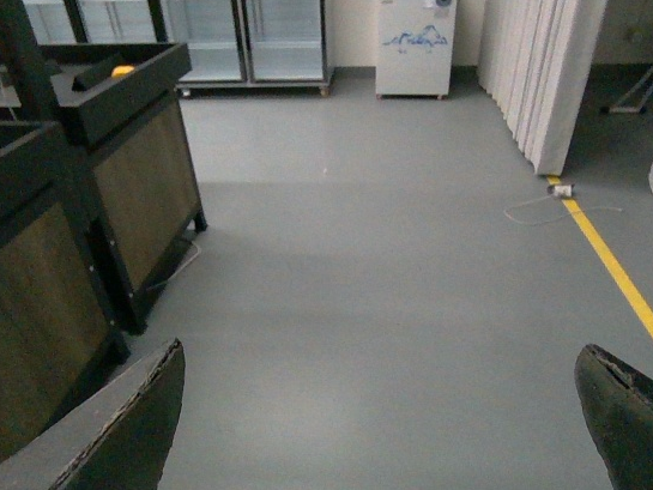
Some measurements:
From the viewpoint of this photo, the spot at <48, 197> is 105.9 cm away.
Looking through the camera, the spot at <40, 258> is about 103.0 cm away.
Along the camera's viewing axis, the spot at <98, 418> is 7.4 cm out.
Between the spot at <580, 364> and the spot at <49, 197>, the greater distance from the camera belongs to the spot at <49, 197>.
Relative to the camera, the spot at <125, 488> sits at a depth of 7.8 cm.
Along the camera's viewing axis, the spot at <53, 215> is 107.1 cm out.
